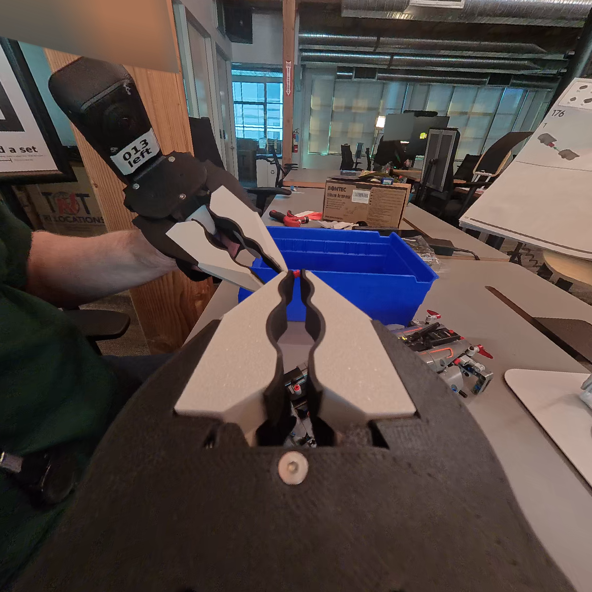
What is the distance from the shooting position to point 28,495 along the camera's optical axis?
0.178 m

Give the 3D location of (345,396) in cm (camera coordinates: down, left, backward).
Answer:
(2.7, -1.4, -6.7)

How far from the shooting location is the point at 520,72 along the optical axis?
4.942 metres

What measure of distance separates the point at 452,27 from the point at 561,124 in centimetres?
600.2

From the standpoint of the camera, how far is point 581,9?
3194 millimetres

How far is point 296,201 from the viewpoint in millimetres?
1297

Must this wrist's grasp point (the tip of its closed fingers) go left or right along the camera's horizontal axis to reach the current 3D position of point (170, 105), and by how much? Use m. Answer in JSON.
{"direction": "left", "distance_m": 0.265}

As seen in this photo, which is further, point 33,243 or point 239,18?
point 239,18

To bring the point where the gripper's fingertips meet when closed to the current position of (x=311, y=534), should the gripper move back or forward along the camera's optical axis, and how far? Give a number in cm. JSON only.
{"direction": "back", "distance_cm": 11.1}

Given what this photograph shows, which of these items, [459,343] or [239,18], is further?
[239,18]

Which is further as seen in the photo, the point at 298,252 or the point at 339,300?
the point at 298,252

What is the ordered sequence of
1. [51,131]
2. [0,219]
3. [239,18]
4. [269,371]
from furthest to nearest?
[239,18] > [51,131] > [0,219] > [269,371]

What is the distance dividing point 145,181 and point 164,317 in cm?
57.3

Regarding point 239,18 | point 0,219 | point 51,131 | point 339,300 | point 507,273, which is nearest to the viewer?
point 339,300

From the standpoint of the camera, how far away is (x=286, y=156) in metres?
4.733

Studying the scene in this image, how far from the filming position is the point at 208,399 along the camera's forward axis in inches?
2.61

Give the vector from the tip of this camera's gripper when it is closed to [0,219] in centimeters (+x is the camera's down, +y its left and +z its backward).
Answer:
(-6.8, 31.9, -11.5)

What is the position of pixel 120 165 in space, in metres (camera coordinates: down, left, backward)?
(-0.104, 0.139, -0.197)

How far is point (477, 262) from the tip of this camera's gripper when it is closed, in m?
0.721

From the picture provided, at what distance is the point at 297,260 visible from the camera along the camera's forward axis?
1.836 ft

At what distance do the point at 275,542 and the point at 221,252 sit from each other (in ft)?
0.618

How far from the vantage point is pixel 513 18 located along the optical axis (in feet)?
10.957

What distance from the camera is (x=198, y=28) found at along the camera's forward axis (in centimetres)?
363.3

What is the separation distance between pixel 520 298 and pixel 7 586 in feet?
2.526

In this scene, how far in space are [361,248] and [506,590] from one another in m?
0.540

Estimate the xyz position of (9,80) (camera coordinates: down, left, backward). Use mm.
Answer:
(-386, 514, -445)

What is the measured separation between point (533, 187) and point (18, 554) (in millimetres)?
575
